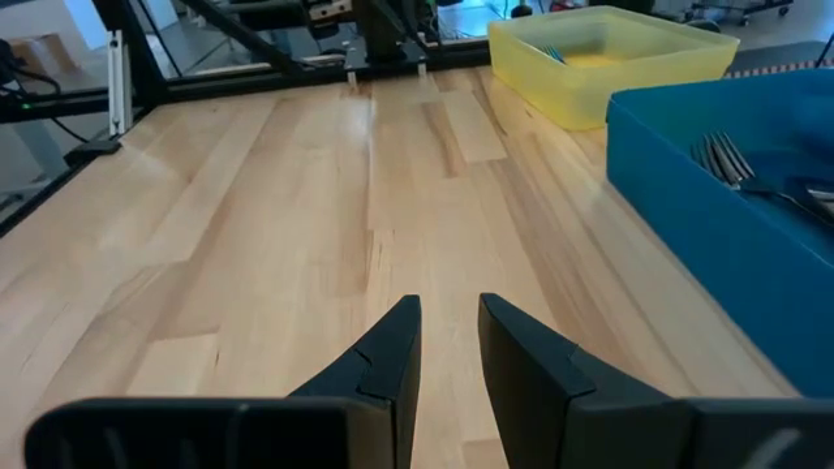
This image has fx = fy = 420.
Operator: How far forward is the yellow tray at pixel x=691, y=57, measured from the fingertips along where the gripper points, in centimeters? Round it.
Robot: 35 cm
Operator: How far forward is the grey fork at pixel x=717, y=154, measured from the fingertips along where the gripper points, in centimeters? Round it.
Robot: 25 cm
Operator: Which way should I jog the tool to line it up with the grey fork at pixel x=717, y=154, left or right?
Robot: Right
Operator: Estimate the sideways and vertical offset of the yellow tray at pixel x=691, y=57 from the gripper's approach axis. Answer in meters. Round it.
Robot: Right: 0.26 m / up: 0.08 m
